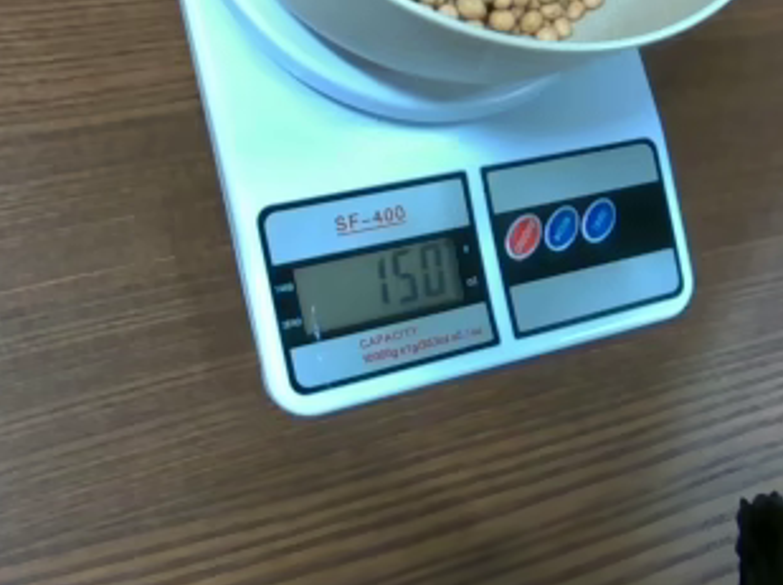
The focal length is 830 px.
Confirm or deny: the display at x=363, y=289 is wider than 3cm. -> Nope.
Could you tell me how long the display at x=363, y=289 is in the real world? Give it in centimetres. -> Around 5.1cm.
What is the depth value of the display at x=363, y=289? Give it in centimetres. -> Around 24.6cm.
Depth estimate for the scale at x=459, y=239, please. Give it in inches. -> Around 10.1in.
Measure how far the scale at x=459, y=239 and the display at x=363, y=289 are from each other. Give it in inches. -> Around 1.4in.
